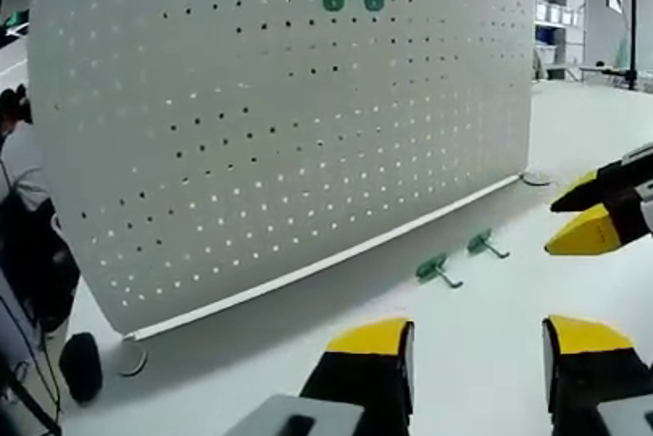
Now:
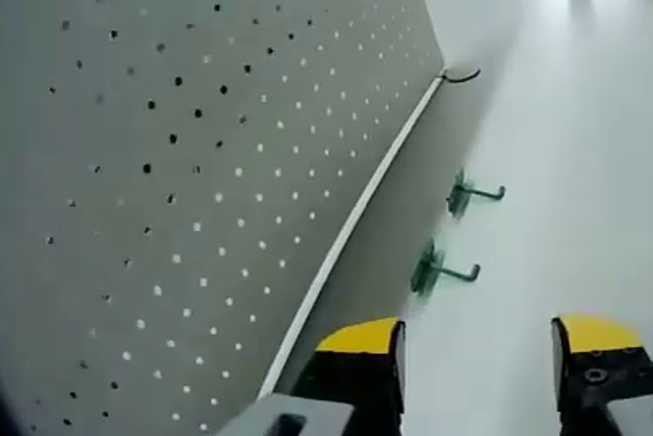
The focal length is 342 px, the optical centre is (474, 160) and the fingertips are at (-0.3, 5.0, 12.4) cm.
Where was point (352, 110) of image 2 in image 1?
[431, 168]
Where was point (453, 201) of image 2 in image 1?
[473, 245]
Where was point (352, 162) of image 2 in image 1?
[413, 199]
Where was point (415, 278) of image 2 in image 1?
[421, 268]
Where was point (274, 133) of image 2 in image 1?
[374, 153]
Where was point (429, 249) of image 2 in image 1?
[440, 258]
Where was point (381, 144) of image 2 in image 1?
[440, 200]
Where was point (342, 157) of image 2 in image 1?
[408, 192]
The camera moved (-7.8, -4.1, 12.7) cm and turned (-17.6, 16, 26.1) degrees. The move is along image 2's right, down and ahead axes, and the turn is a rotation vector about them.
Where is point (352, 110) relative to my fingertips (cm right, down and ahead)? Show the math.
Match in image 1: (431, 168)
Lens distortion: too large to triangulate
Depth ≈ 31.0 cm
Right of the camera ≈ -11.7 cm
Down from the camera ≈ -4.8 cm
Offset = (right, down, depth) - fingertips = (-11.7, -4.8, 31.0) - (-0.3, 5.0, 12.4) = (-11.4, -9.8, 18.6) cm
Between the fingers? no
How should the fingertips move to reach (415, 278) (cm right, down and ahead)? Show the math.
Match in image 1: (421, 268)
Lens distortion: small
Without the rotation = (421, 268) rotated by (17.6, -16, -26.1) degrees = (357, 200)
Parallax in y = 200 - 278 = -78 px
Pixels from centre = 200 - 160 = 40 px
Depth = (focal length × move down - pixels from centre × move ahead) / parallax = (342 × (-4.1) - 40 × 12.7) / (-78) = (-1402.2 - 508) / (-78) = -1910.2 / (-78) = 24.5 cm
Right of the camera ≈ -4.5 cm
Down from the camera ≈ 8.9 cm
Offset = (right, down, depth) - fingertips = (-4.5, 8.9, 24.5) - (-0.3, 5.0, 12.4) = (-4.2, 3.9, 12.1) cm
Between the fingers? no
